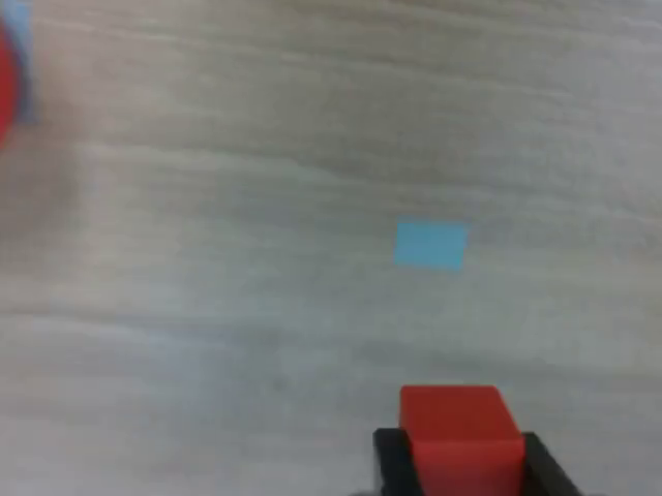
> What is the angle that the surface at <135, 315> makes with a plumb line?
about 90 degrees
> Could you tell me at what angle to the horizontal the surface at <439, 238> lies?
about 0 degrees
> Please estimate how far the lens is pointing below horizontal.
about 66 degrees
